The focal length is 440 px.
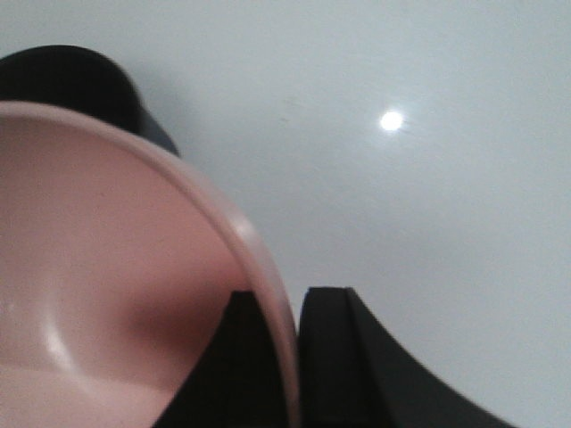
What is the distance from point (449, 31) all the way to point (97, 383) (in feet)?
1.108

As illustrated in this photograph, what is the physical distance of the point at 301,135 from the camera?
0.340 meters

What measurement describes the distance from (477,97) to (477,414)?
0.301 metres

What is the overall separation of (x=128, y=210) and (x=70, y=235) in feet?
0.076

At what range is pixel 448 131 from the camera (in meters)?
0.319

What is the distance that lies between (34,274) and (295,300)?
0.179 metres

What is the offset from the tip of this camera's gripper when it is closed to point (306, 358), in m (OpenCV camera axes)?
(0.002, -0.001, -0.030)

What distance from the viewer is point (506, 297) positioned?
0.901 feet

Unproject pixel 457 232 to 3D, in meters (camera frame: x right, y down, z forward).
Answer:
(0.116, 0.019, 0.293)

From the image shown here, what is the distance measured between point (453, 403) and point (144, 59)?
1.280 ft

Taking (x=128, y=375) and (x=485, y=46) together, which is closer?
(x=128, y=375)

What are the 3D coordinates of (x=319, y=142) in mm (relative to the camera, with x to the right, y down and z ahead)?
(28, -47, 335)

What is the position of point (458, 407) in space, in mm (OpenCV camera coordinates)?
(27, 32, 69)

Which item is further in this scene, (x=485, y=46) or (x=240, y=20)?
(x=240, y=20)

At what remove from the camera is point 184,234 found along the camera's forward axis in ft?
0.456

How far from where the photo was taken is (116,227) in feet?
0.470

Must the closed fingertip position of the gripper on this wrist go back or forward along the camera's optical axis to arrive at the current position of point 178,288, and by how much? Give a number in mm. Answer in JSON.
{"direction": "forward", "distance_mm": 31}

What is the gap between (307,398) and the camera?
79 millimetres

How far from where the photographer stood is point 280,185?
0.329 m

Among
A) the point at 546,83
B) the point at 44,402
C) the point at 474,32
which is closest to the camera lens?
the point at 44,402

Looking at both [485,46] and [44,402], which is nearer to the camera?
[44,402]

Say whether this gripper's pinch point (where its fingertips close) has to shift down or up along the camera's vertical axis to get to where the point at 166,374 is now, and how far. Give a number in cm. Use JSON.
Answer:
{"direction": "down", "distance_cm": 2.9}

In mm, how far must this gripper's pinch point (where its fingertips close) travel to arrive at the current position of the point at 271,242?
198

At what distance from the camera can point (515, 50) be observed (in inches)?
13.04

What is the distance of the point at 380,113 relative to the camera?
333mm

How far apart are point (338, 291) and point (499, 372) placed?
204 millimetres

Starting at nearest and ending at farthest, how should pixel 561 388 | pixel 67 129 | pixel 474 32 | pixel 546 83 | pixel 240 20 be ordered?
pixel 67 129
pixel 561 388
pixel 546 83
pixel 474 32
pixel 240 20
